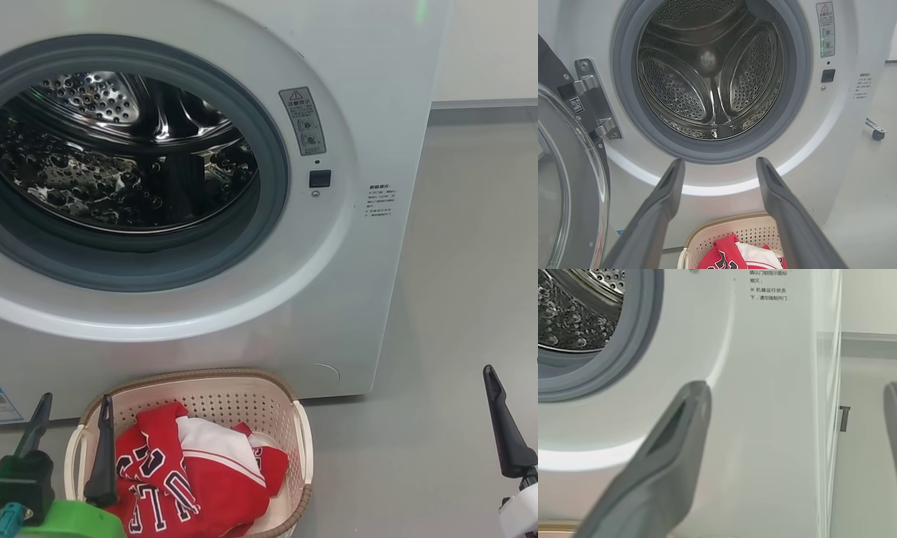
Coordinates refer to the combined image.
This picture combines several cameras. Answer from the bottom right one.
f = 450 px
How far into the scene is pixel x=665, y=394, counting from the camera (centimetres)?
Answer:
40.3 cm
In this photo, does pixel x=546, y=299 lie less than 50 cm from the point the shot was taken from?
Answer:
no
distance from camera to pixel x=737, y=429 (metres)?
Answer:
0.381 m
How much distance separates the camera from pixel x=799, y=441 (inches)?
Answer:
14.6 in
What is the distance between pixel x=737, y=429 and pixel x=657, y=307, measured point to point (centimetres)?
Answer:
12.0 cm
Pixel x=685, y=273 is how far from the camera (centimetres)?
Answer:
32.5 cm
